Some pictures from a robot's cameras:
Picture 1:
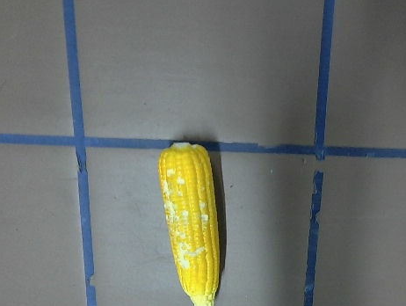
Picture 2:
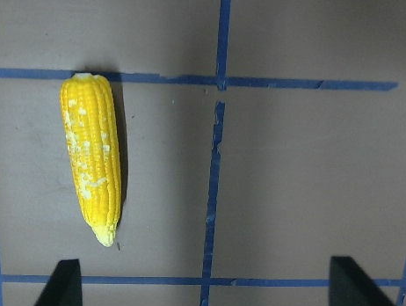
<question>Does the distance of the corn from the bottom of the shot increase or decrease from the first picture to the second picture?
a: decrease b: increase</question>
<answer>b</answer>
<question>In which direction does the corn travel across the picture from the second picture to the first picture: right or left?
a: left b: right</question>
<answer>b</answer>
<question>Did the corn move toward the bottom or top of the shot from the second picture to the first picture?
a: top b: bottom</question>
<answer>b</answer>
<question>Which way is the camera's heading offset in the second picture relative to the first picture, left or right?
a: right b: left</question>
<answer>a</answer>
